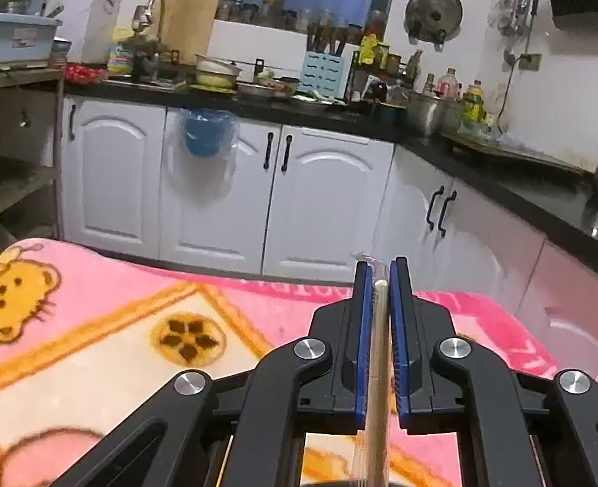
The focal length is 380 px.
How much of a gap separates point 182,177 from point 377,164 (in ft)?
2.297

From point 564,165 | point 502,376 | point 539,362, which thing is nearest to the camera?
point 502,376

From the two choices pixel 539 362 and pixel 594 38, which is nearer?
pixel 539 362

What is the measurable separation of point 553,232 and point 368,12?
1618mm

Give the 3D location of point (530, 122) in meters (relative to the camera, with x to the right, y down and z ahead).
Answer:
(0.923, -0.474, 1.282)

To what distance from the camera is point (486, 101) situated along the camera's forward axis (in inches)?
60.19

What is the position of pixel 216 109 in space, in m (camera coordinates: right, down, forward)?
(-0.289, -0.433, 1.210)

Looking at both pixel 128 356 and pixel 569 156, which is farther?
pixel 569 156

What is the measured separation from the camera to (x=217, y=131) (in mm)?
1176

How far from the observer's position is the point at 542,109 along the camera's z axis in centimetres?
120.9

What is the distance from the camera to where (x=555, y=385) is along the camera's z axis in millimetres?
60

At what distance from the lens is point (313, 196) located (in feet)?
4.481

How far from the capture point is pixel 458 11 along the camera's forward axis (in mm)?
1511

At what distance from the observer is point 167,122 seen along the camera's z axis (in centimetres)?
121.8

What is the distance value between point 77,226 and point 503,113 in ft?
6.122

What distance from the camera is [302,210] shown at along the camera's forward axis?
1.389 meters

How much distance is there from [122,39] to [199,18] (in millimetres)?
377

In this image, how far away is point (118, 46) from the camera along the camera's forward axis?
4.649ft

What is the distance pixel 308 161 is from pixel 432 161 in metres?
0.458

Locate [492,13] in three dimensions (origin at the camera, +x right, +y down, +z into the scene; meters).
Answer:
(0.936, -1.138, 1.474)

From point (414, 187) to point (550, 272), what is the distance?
2.103 ft

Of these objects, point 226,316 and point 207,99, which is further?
point 207,99

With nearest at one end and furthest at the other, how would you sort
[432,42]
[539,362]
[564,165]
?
[539,362] → [564,165] → [432,42]
